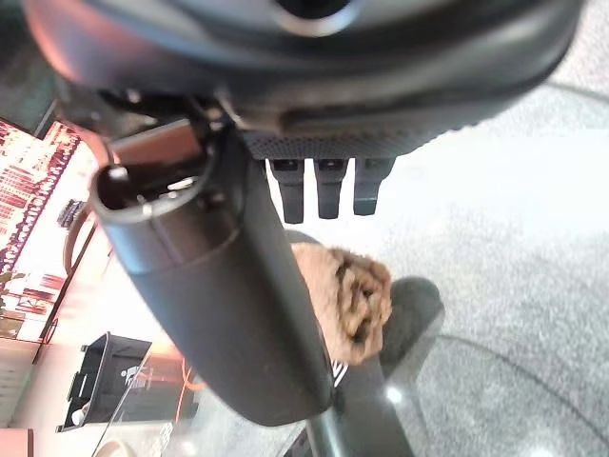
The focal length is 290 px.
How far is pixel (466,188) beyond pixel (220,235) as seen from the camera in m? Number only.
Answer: 0.500
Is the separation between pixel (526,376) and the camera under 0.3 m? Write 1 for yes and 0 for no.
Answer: 0
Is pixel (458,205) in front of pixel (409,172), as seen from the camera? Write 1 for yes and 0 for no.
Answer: 1
